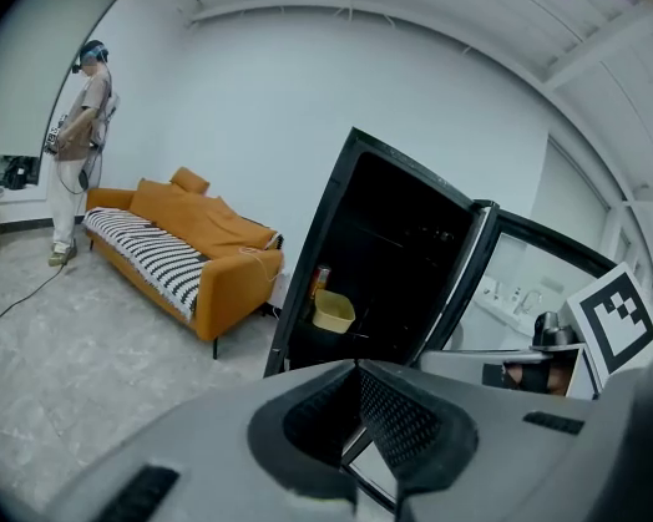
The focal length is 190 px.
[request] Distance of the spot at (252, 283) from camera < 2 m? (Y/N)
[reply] Y
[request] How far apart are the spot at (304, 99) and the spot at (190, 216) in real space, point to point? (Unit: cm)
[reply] Around 113.1 cm.
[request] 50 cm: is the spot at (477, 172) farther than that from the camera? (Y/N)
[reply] Y
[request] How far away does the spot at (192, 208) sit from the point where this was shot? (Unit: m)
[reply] It's about 1.186 m away.
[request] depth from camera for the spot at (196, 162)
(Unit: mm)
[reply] Close to 1329 mm.
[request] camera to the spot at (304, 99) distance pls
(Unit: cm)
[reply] Around 110.6 cm.
